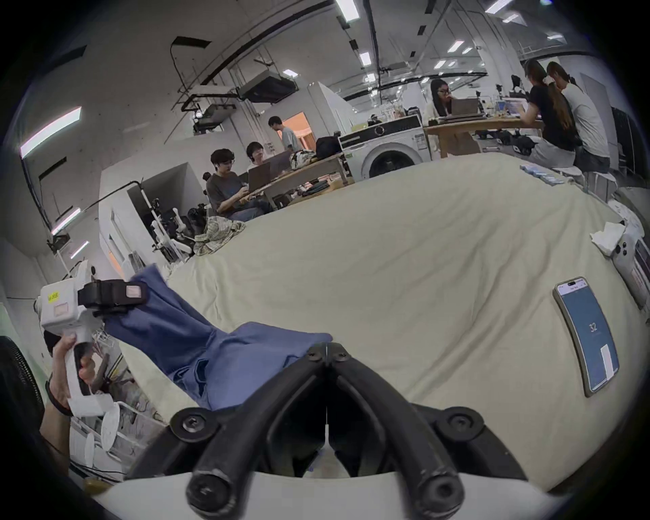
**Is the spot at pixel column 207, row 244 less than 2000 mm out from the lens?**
yep

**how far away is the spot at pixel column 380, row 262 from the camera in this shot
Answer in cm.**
32.4 cm

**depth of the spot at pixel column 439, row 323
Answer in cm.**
18.9 cm

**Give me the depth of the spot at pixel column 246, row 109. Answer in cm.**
468.3 cm

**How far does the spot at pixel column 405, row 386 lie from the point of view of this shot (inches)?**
5.9 in

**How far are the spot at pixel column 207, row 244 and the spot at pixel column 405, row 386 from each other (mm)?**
1122 mm

